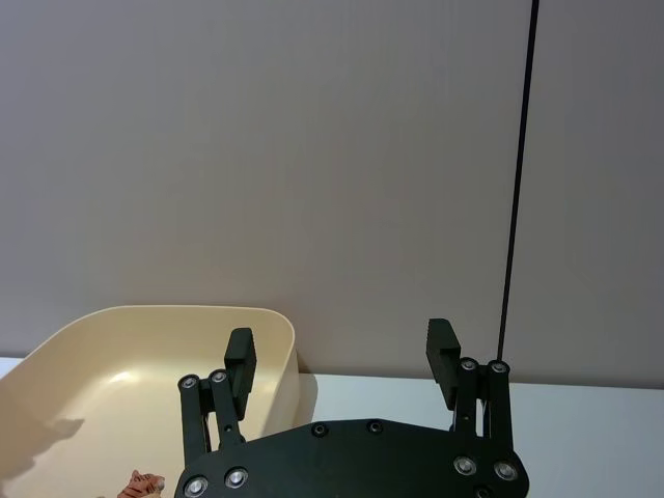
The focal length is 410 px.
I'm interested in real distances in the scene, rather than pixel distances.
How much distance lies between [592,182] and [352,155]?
16.6 centimetres

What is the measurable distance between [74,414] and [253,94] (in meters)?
0.351

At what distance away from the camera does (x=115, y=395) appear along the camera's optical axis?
41.9cm

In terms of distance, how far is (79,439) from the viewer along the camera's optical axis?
37.7 centimetres

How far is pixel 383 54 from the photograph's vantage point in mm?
262

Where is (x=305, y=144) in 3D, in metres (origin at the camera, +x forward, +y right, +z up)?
(0.302, -0.019, 0.078)

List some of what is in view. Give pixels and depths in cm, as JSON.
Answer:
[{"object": "box", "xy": [155, 342], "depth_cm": 43.3}]

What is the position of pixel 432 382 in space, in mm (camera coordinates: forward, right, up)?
(399, 99, -130)

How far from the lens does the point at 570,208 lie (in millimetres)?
289

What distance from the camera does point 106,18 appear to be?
11.01 inches

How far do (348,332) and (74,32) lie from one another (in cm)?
32.7

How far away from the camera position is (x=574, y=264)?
1.025 feet

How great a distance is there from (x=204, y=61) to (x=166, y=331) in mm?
272

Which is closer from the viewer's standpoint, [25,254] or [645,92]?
[645,92]

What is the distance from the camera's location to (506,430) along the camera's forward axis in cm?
12.3

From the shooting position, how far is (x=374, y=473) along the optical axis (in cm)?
10.0

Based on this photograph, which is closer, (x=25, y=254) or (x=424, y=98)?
(x=424, y=98)

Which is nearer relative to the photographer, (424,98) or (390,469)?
(390,469)
